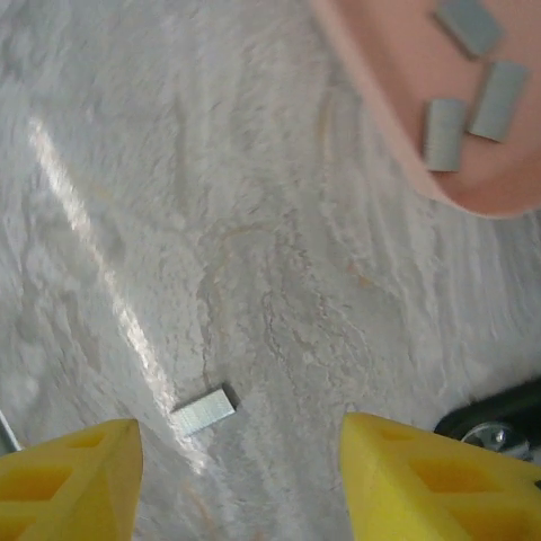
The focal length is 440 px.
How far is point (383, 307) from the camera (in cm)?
17.8
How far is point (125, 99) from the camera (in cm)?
17.6
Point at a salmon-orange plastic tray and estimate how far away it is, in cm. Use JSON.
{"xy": [404, 62], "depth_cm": 16.3}
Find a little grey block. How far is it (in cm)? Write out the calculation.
Pixel: (500, 95)
Edge pixels: (486, 137), (512, 62)
Apparent size = sqrt((512 - 486)^2 + (137 - 62)^2) = 79 px
Actual size: about 2.7 cm
Distance = focal length * actual size / apparent size = 440 * 2.7 / 79 = 15.0 cm
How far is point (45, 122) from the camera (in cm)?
18.0
